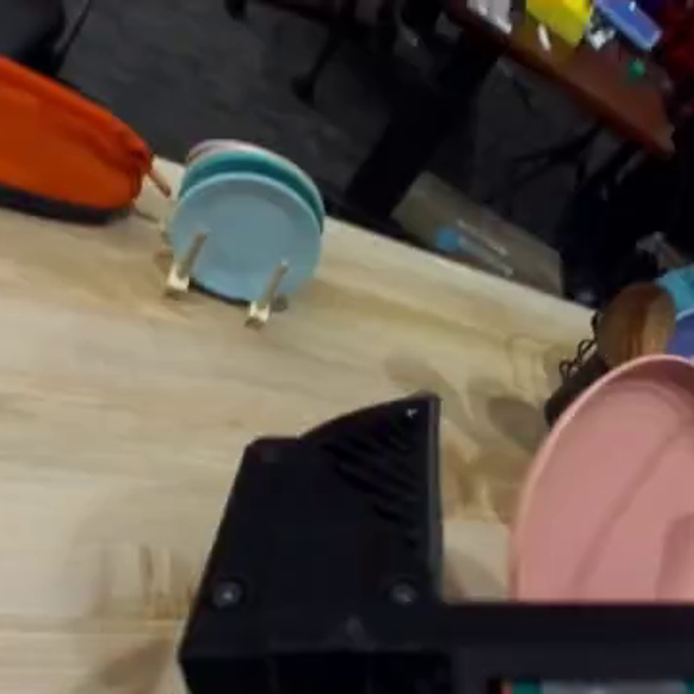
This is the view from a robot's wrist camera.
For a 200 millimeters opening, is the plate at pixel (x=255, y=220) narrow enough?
Yes
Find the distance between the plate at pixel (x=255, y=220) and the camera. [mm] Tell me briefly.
Its depth is about 543 millimeters.
